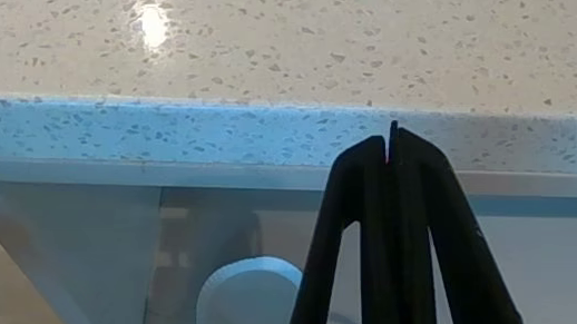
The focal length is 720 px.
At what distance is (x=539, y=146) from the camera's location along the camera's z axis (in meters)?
0.258

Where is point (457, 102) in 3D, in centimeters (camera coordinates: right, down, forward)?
(5.9, -2.1, 25.0)

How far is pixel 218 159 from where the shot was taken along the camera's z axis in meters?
0.272

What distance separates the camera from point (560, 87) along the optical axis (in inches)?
9.99

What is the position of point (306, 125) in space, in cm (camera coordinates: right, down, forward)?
(0.6, -1.3, 25.4)

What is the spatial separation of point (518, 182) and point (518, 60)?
48 millimetres

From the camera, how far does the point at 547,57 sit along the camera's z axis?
26.0 cm

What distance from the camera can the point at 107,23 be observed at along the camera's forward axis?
0.270 meters

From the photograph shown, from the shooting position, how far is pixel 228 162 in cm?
27.1

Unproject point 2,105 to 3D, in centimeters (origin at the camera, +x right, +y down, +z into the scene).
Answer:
(-9.8, -1.9, 25.3)

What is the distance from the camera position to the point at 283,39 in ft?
0.872

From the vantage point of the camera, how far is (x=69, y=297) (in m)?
0.415

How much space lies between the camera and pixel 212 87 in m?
0.255
